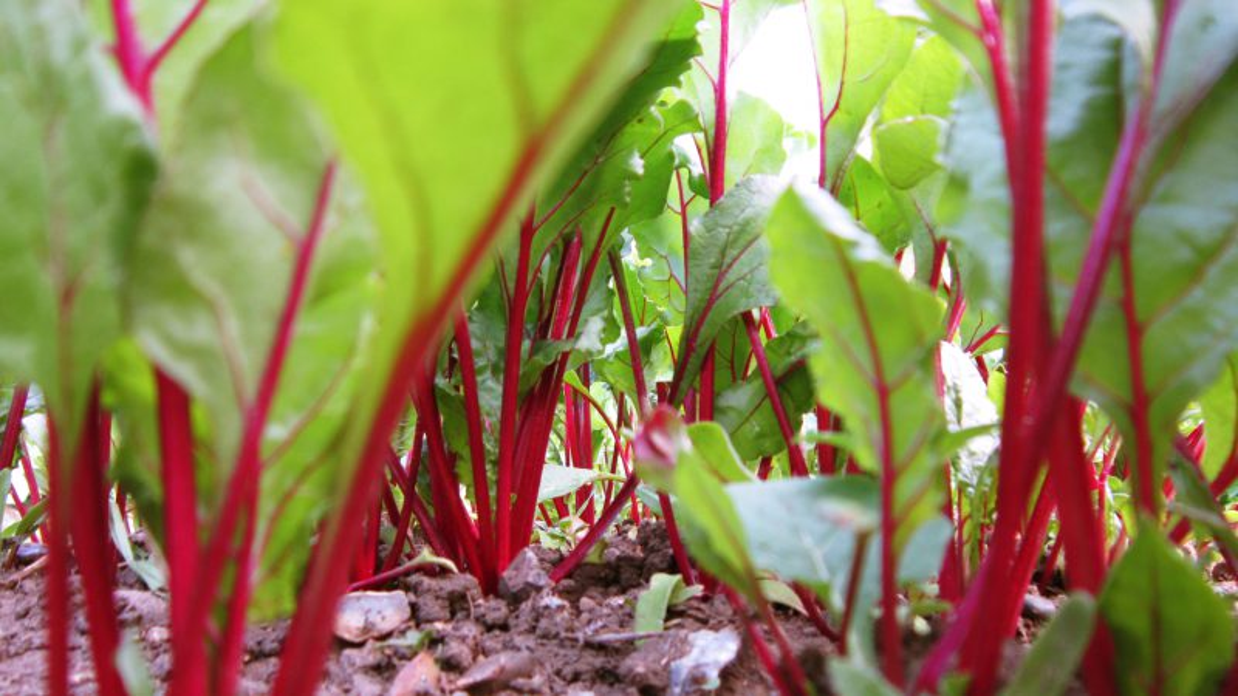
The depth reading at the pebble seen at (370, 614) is 433mm.
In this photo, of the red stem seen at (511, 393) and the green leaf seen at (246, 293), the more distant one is the red stem.
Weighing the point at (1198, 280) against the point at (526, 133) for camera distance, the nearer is the point at (526, 133).
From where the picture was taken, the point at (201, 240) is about 249mm away.
